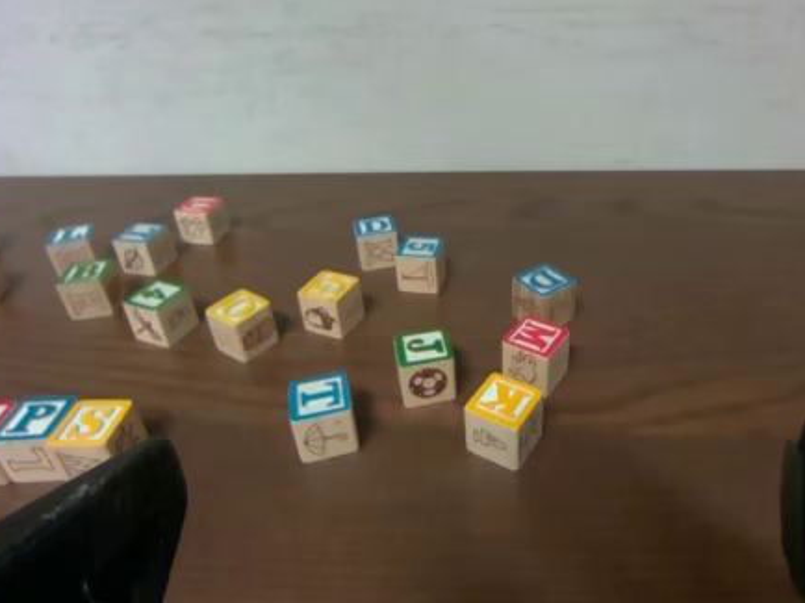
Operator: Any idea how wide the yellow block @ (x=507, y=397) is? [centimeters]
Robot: 2.9 cm
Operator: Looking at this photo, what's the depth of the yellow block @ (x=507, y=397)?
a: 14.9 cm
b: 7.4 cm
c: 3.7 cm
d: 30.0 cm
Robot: d
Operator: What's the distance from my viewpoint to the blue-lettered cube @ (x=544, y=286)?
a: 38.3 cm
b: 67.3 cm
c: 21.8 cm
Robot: a
